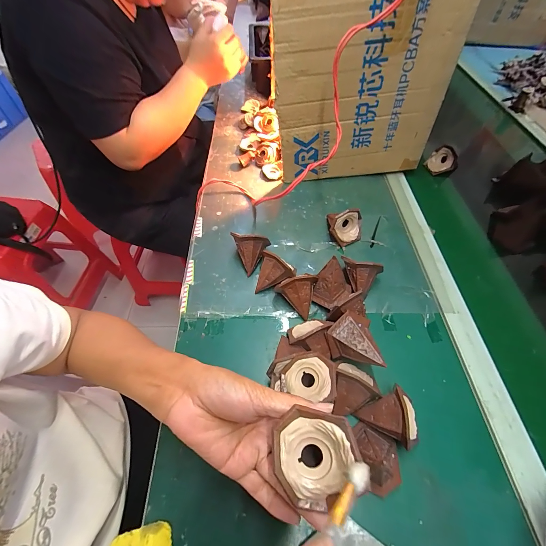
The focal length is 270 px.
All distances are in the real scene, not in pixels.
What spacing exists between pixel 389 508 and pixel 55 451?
385mm

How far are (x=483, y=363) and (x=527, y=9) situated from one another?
1.442m

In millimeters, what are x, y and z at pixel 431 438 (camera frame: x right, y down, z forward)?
(191, 199, 329)

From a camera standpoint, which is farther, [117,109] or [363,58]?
[117,109]

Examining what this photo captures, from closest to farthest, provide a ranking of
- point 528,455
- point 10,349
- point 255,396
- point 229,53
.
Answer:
point 255,396
point 10,349
point 528,455
point 229,53

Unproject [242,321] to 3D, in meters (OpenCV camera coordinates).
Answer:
(-0.046, 0.074, 0.413)

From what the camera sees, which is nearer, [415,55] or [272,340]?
[272,340]

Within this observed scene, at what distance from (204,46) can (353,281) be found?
21.58 inches

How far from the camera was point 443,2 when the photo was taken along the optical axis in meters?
0.390

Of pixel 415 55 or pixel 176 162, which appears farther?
pixel 176 162

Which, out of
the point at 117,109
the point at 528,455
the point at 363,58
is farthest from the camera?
the point at 117,109

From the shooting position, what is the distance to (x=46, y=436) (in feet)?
1.073

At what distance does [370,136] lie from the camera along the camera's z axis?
53.9 centimetres

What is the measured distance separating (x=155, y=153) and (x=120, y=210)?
8.49 inches

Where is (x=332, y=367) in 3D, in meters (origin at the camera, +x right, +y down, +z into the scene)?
(0.068, 0.106, 0.309)

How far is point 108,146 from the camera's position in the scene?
0.555 meters

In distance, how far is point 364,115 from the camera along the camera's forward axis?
0.508 m

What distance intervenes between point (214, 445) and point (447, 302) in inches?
15.69

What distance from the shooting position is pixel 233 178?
0.605 m

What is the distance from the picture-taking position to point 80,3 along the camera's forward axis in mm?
453

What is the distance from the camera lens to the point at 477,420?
337mm

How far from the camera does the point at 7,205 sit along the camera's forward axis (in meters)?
0.878

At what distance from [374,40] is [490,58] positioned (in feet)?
3.473
